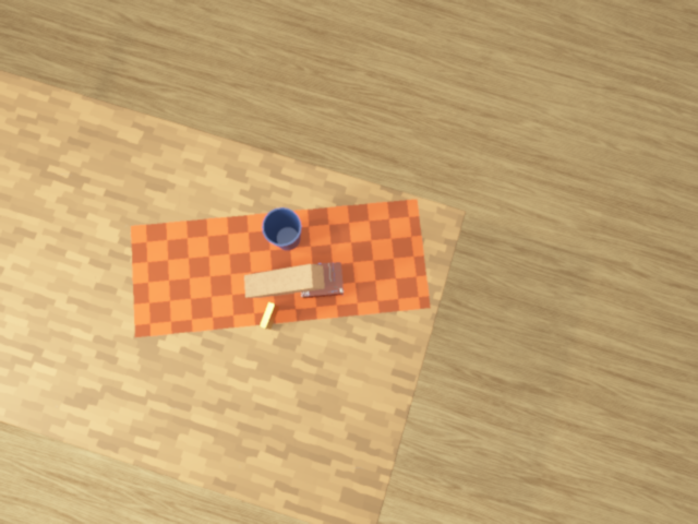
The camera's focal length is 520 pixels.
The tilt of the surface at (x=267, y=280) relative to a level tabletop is 28°.
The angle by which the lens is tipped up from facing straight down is 9°.
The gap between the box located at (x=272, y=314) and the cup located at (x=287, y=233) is 10.2 centimeters.
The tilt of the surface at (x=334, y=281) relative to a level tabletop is 0°.
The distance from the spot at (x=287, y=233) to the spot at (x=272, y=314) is 17.3 centimeters.
